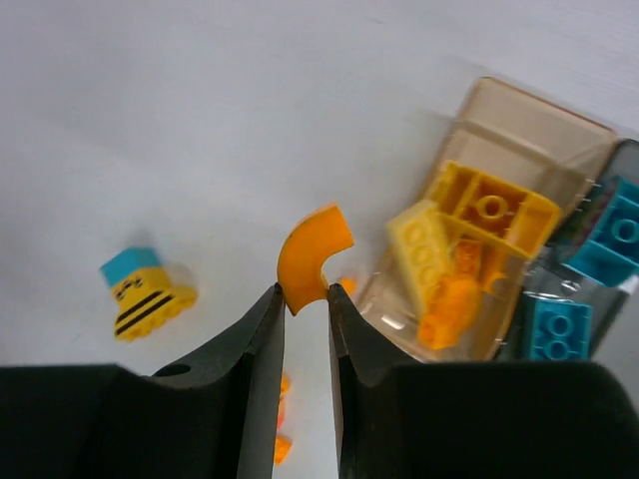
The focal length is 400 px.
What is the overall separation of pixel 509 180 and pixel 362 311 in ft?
0.464

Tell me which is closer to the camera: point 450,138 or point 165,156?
point 450,138

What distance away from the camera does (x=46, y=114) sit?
1.173ft

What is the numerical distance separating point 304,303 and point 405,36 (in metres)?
0.253

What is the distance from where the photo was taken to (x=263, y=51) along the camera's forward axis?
316 mm

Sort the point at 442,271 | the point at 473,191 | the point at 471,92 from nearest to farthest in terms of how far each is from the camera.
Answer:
the point at 473,191 → the point at 442,271 → the point at 471,92

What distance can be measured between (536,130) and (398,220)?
13.3 centimetres

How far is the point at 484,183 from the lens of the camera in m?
0.223

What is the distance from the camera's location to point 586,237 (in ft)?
0.754

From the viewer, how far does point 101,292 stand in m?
0.342

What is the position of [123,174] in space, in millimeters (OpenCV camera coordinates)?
(-172, -59, 340)

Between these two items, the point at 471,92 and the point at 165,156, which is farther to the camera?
the point at 165,156

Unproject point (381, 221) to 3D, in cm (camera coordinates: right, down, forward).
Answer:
(4.5, -1.6, 29.5)

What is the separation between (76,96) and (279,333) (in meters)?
0.365

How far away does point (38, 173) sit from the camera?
0.358 meters

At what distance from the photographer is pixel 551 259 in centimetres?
26.9

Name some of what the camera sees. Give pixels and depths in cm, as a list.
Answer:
- amber bin (499, 129): 27.9 cm
- curved orange lego (312, 254): 13.5 cm
- grey bin (619, 161): 21.4 cm

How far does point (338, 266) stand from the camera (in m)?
0.301
